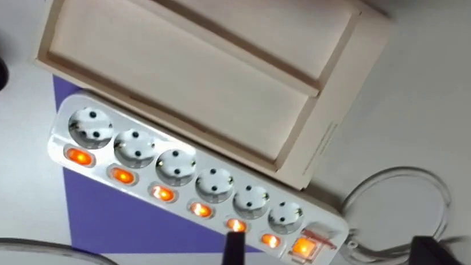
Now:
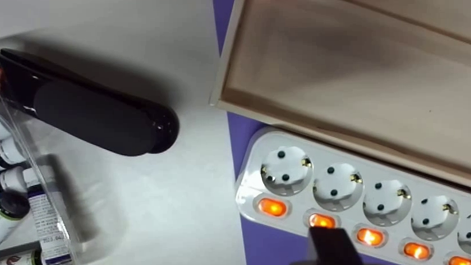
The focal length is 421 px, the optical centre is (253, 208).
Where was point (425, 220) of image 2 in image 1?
[213, 187]
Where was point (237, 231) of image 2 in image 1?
[58, 173]
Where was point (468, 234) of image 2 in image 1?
[248, 203]
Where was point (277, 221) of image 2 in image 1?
[83, 168]
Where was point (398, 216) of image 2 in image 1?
[187, 180]
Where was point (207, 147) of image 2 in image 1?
[34, 99]
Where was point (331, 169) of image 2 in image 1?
[135, 134]
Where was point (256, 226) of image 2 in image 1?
[76, 173]
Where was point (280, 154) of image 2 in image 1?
[92, 114]
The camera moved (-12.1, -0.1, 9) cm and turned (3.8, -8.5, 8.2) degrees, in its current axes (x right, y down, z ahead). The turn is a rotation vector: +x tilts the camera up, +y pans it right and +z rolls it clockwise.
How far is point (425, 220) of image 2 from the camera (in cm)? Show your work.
Match in image 1: (213, 187)
Lens distortion: small
Corrected for the turn = (213, 187) rotated by (-3.8, 8.5, -8.2) degrees = (275, 216)
Shift in x = 275 - 425 = -150 px
Pixels from centre = 275 - 253 = 22 px
Depth = (focal length * move right - pixels from centre * move ahead) / shift = (421 * (-12.1) - 22 * 9) / (-150) = (-5094.1 - 198) / (-150) = -5292.1 / (-150) = 35.3 cm
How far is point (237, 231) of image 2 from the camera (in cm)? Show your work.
Match in image 1: (58, 173)
Lens distortion: small
Corrected for the turn = (58, 173) rotated by (-3.8, 8.5, -8.2) degrees = (129, 224)
Shift in x = 129 - 237 = -108 px
Pixels from centre = 129 - 253 = -124 px
Depth = (focal length * move right - pixels from centre * move ahead) / shift = (421 * (-12.1) - (-124) * 9) / (-108) = (-5094.1 - (-1116)) / (-108) = -3978.1 / (-108) = 36.8 cm
